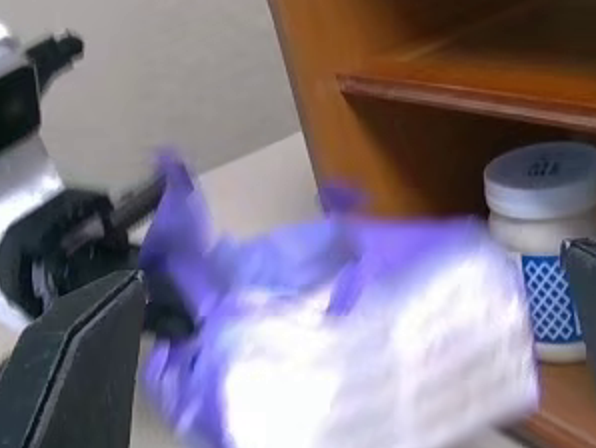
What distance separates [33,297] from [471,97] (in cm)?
19.4

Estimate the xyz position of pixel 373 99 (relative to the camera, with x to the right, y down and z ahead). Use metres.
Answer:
(0.039, -0.066, 0.413)

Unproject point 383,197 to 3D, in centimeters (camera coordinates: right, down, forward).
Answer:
(4.6, -1.5, 43.2)

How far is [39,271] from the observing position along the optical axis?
0.953 feet

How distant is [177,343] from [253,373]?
0.034 meters

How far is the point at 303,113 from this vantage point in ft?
1.326

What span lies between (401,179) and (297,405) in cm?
24.0

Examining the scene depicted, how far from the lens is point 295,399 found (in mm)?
217

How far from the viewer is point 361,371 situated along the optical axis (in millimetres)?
222

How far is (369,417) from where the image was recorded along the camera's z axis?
0.722 feet

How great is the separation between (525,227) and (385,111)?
10.2 centimetres

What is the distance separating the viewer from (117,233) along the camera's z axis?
300 mm

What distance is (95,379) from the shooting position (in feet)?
0.290

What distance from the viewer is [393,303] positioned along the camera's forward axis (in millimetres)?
229

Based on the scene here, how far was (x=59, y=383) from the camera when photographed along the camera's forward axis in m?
0.079

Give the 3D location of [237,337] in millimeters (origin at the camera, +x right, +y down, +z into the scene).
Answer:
(-18, 33, 226)
